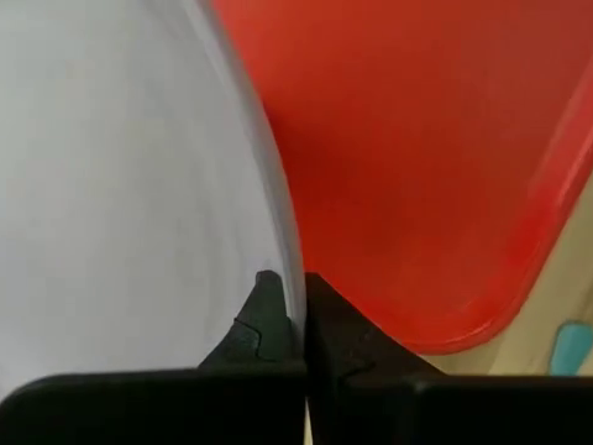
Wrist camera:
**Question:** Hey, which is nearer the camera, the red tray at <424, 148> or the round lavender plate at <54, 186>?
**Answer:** That would be the round lavender plate.

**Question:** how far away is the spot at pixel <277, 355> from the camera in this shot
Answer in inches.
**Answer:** I'd say 2.5 in.

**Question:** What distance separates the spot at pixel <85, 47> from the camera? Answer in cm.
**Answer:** Roughly 11.6 cm.

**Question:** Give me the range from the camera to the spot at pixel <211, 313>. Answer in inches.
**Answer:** The depth is 4.8 in.

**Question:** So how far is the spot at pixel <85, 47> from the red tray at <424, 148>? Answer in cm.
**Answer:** About 23.5 cm.

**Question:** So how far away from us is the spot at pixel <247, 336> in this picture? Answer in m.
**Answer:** 0.070 m, roughly.

